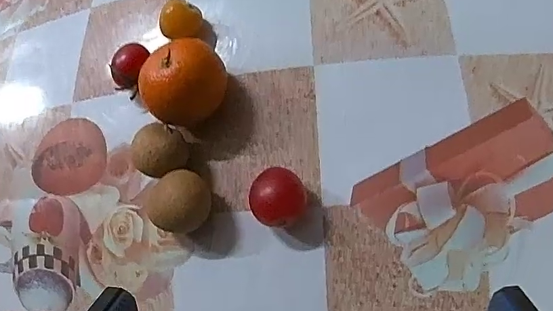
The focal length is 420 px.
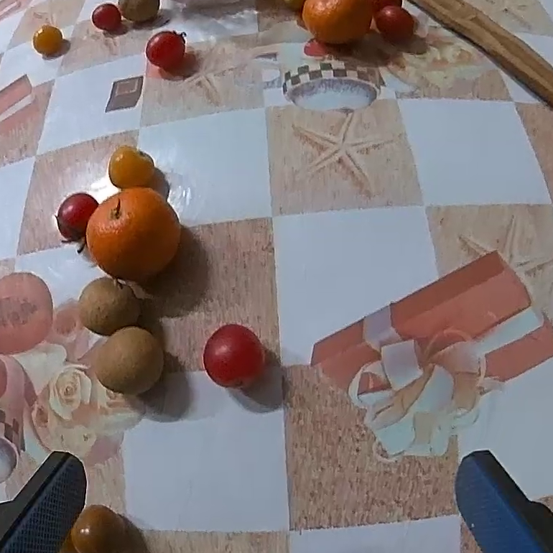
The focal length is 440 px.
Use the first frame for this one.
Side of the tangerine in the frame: left.
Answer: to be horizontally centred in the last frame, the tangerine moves right.
